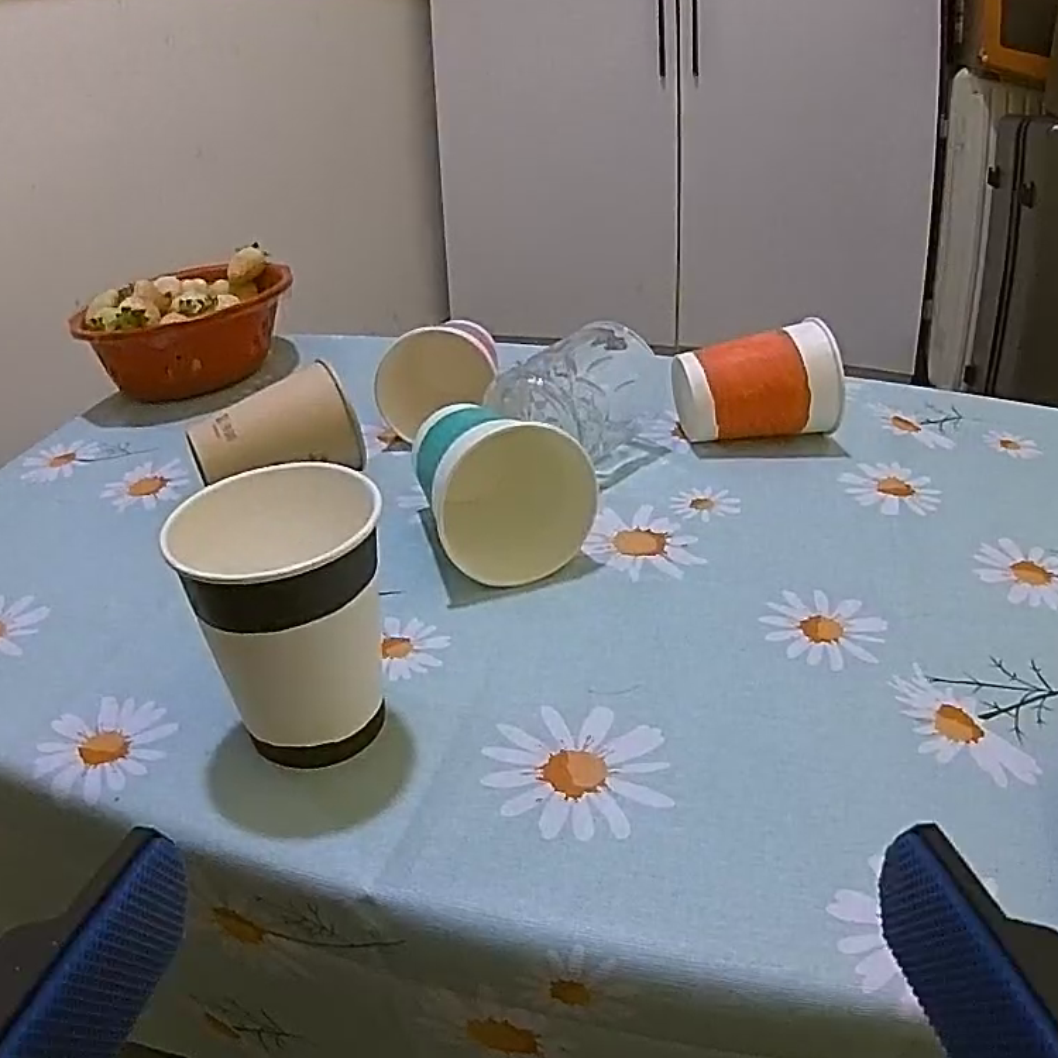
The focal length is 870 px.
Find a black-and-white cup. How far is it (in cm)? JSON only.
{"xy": [258, 614], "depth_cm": 25.6}
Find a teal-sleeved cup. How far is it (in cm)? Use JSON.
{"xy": [509, 487], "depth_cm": 37.1}
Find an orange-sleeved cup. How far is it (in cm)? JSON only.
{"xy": [768, 385], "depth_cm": 47.3}
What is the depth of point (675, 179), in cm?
152.5
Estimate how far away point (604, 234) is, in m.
1.632
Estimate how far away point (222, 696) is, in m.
0.338
